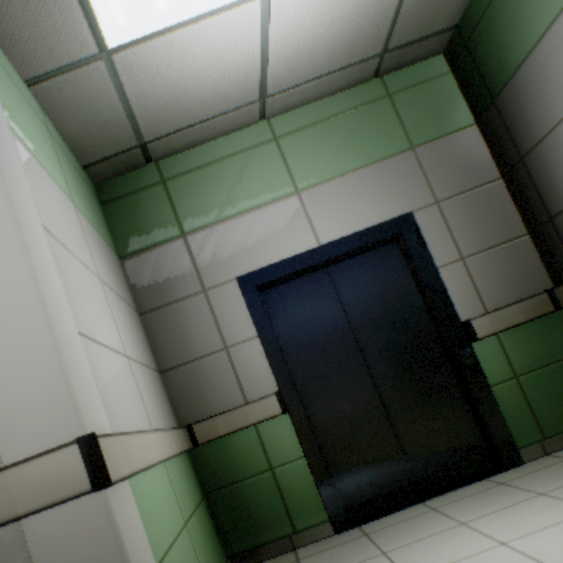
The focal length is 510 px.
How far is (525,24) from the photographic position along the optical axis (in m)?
3.79

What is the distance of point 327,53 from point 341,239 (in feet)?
4.36

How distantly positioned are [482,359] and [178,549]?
2.80 meters

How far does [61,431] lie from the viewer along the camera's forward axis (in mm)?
1569

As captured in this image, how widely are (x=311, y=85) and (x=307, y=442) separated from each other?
279 cm

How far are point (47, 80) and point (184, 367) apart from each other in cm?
213

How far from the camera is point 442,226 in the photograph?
14.3ft

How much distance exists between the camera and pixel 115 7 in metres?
2.88

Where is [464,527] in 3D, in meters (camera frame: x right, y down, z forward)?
(1.06, 1.45, 2.92)

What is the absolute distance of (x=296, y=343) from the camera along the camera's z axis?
13.6 ft

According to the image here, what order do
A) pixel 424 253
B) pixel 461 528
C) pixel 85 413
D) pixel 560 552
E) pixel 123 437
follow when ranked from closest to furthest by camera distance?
pixel 85 413, pixel 123 437, pixel 560 552, pixel 461 528, pixel 424 253

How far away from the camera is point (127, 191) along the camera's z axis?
4307 mm

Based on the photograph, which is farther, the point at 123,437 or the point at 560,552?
the point at 560,552

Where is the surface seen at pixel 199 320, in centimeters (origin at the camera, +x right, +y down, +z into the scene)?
(-68, 34, 404)

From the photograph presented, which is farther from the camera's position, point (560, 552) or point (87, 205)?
point (87, 205)

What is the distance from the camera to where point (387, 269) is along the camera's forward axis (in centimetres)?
436

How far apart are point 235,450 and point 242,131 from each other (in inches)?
103

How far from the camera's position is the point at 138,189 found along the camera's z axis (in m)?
4.31

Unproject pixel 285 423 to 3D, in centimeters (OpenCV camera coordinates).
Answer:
(2, 112, 386)

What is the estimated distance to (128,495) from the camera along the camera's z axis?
5.71ft

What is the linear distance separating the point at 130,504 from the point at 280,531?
227 cm

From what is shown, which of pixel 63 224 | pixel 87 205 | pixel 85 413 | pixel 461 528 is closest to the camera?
pixel 85 413

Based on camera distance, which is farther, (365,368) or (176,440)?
(365,368)
